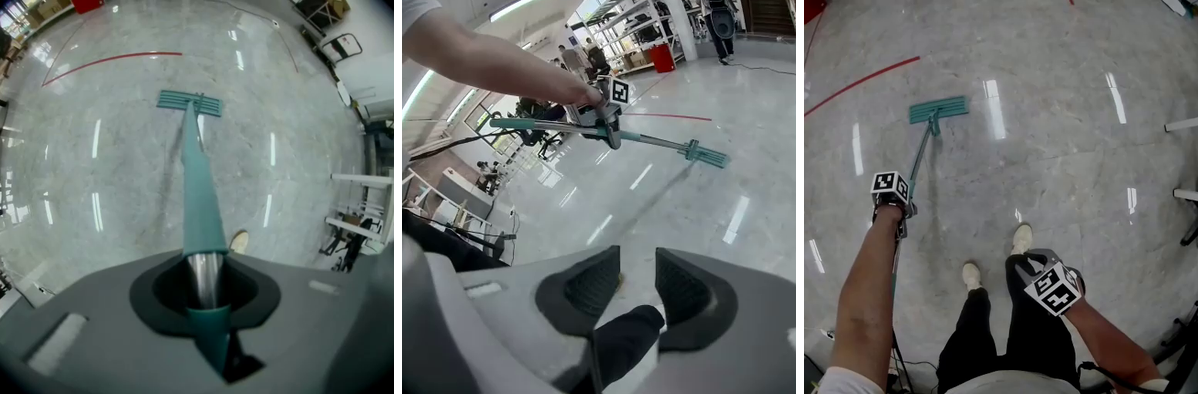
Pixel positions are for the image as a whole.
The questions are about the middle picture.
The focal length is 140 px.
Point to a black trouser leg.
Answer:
(627, 339)

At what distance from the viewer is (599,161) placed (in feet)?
4.289

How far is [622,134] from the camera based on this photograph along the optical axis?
0.396 metres

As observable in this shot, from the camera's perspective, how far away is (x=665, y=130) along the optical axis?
97.3 cm

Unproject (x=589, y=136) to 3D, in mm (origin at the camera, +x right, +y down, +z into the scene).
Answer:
(-33, -172, 379)

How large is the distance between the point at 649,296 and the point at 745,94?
173.9 cm

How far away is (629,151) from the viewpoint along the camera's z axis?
1.113 metres

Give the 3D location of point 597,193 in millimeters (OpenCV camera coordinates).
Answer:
(-12, -25, 1103)

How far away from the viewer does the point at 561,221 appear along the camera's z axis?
1214 mm

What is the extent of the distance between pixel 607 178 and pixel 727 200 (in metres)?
0.855

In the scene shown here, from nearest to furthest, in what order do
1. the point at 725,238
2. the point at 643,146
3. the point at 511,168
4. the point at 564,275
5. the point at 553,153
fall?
1. the point at 564,275
2. the point at 725,238
3. the point at 643,146
4. the point at 553,153
5. the point at 511,168

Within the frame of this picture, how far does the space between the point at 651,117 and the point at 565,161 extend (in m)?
1.143

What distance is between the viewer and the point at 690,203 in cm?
62.2

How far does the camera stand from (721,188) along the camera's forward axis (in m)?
0.534

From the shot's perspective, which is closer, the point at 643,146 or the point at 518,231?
the point at 643,146

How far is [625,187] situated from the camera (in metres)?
0.953

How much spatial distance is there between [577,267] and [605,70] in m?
3.668

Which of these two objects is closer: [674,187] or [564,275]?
[564,275]
